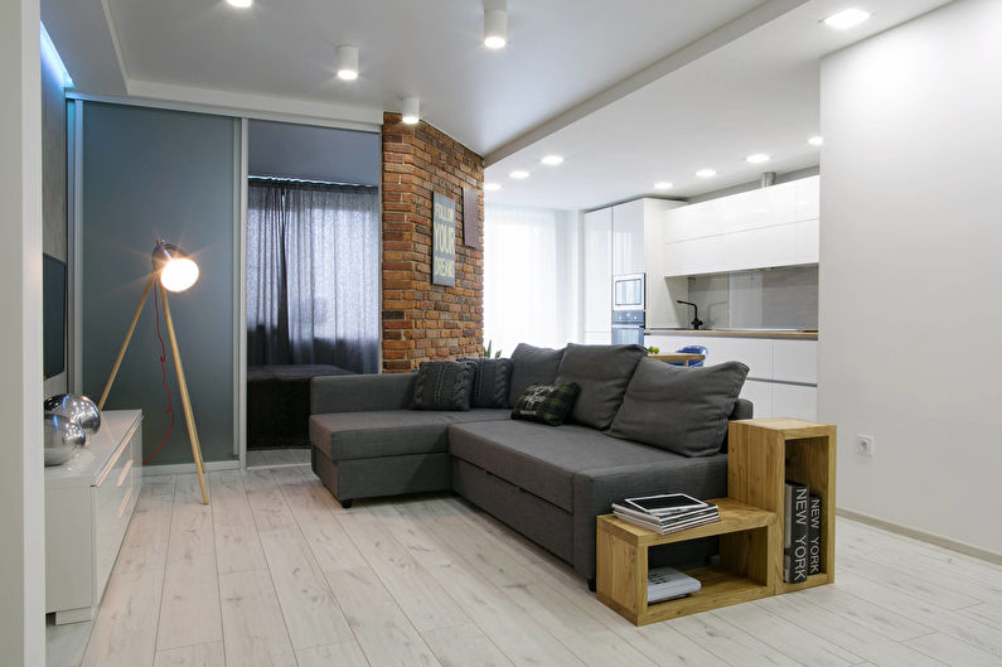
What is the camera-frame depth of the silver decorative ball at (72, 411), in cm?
309.6
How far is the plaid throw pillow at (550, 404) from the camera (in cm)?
383.2
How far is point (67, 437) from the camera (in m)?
2.559
